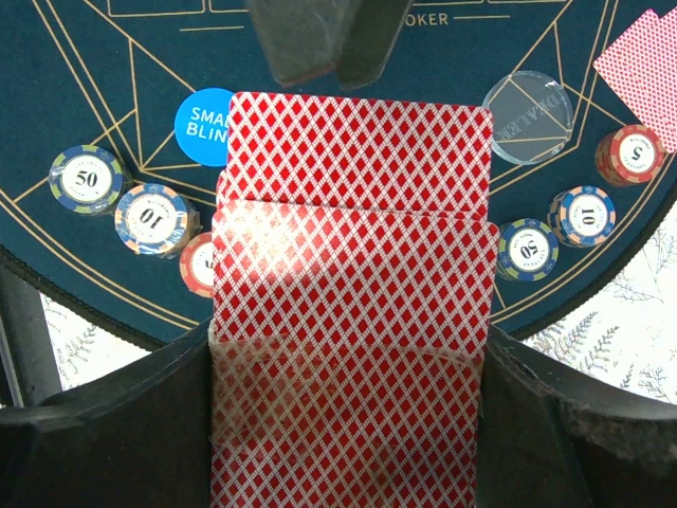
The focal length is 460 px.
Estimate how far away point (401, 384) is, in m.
0.084
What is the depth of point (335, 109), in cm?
10.6
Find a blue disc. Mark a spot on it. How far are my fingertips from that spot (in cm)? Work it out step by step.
Where the fingertips would meet: pixel (345, 315), depth ≈ 14.9 cm
Blue disc: pixel (202, 115), depth ≈ 28.8 cm
Ahead = object depth − fingertip depth = 28.8 − 14.9 = 13.9 cm
Right of the fingertips ≈ -9.1 cm
Down from the fingertips ≈ -10.9 cm
Distance = √(ahead² + right² + down²) = √(13.9² + (-9.1)² + (-10.9)²) = 19.9 cm
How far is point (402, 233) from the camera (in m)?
0.105
